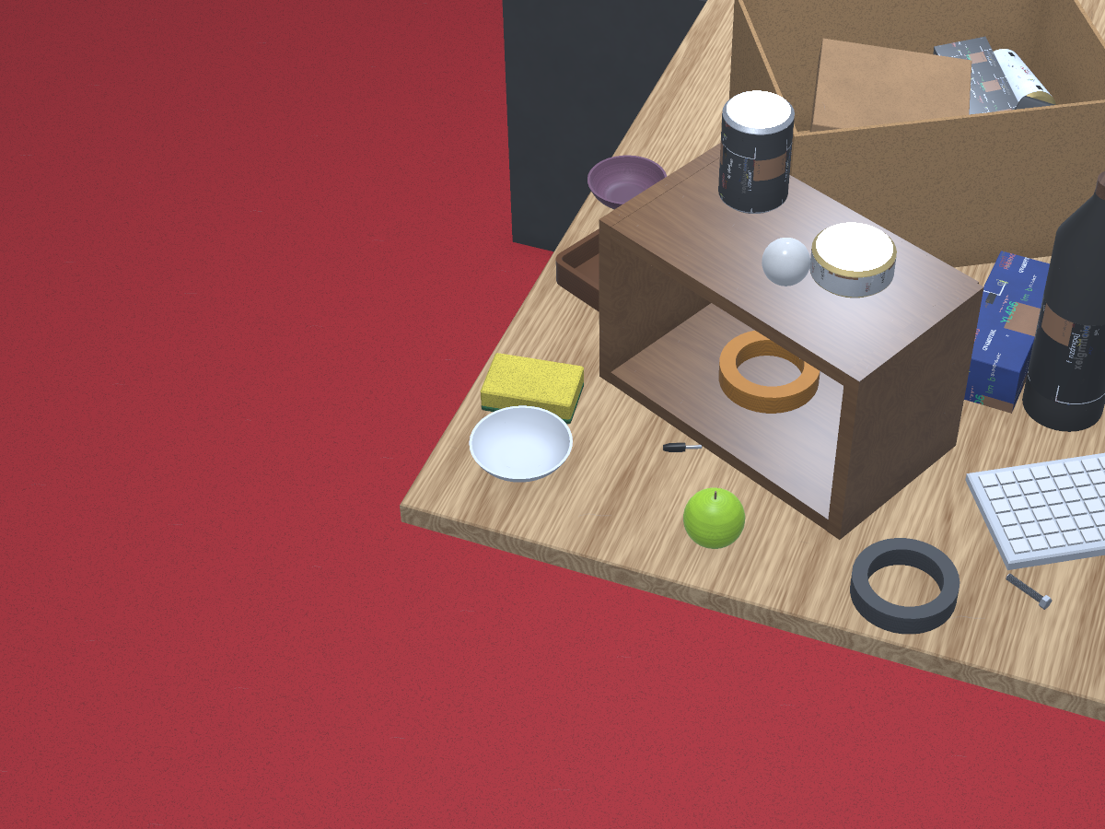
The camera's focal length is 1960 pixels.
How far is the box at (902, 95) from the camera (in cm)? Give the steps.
Physical size ≈ 18.0 cm
Endpoints: (816, 85), (969, 103)
Apparent size = √((969 − 816)² + (103 − 85)²) = 154 px
Distance = focal length × physical size / apparent size = 1960 × 18.0 / 154 = 229.1 cm
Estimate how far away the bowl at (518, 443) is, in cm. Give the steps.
Physical size ≈ 11.0 cm
Endpoints: (470, 443), (572, 443)
Apparent size = 572 − 470 = 102 px
Distance = focal length × physical size / apparent size = 1960 × 11.0 / 102 = 211.4 cm
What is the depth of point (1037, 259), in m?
2.36
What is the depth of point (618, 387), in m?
2.21
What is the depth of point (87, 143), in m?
4.07
